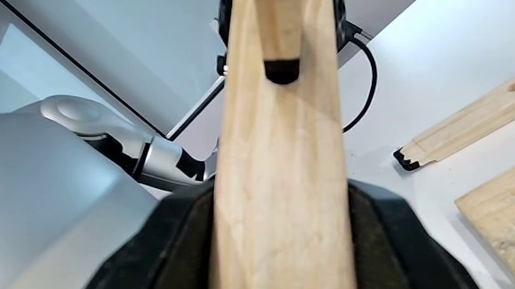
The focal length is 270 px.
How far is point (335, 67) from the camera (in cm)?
9.6
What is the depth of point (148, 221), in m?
0.065
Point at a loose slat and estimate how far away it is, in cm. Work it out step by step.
Pixel: (472, 125)
Edge pixels: (475, 102), (493, 132)
Span in the image = √((493 − 475)² + (132 − 102)²) = 35 px
Physical span ≈ 3.5 cm
Distance = focal length × physical span ÷ span in the image = 270 × 3.5 ÷ 35 = 27.0 cm
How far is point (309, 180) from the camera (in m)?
0.081
